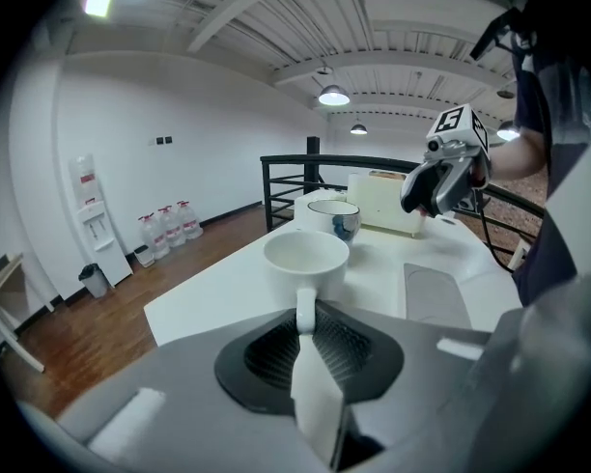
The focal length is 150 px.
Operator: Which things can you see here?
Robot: I can see a white cup, a patterned cup, a cream-coloured appliance that looks like a toaster, a white table, a black railing, a water dispenser, large water bottles, a small bin, hanging lamps and a person with a hand-held device.
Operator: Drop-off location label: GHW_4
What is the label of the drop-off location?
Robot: The drop-off location label is GHW_4.
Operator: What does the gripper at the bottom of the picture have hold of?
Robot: It is gripping a white cup by its handle.
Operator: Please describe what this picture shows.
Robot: In a white-walled room with a wooden floor, a gripper holds a white cup over a white table with a patterned cup and a cream appliance on it, while a person on the right holds another device with a black-and-white marker.
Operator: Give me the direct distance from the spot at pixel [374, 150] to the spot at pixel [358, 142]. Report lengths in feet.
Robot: 2.0 feet.
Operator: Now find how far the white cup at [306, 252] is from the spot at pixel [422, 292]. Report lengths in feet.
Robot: 0.5 feet.
